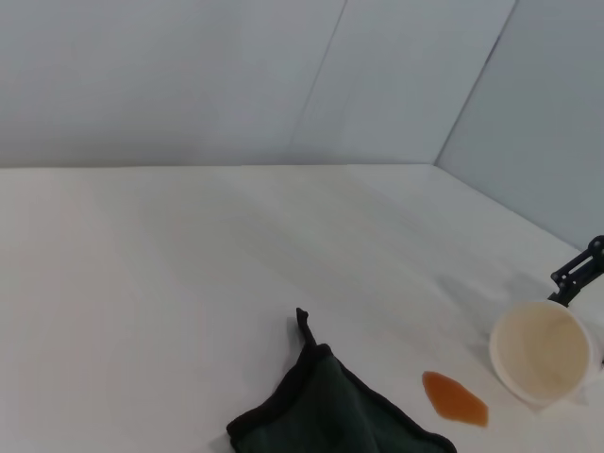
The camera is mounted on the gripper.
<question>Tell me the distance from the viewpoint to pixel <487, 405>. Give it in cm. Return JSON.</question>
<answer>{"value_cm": 39.7}</answer>
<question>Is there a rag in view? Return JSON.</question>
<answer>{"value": true}</answer>
